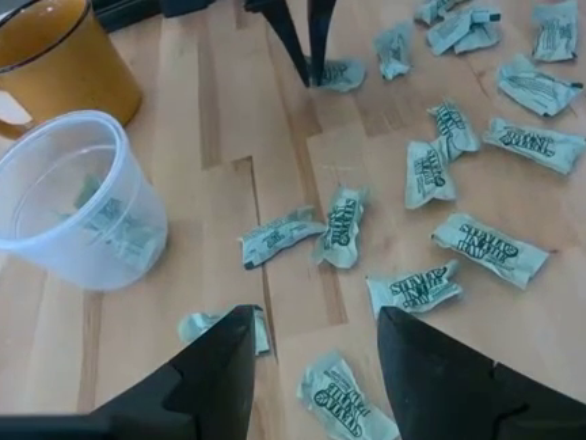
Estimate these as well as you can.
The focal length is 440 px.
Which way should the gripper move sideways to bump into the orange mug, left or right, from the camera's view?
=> Left.
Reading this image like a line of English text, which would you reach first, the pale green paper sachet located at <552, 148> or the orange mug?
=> The orange mug.
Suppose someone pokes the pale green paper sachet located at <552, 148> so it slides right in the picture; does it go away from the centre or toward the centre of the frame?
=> Away from the centre.
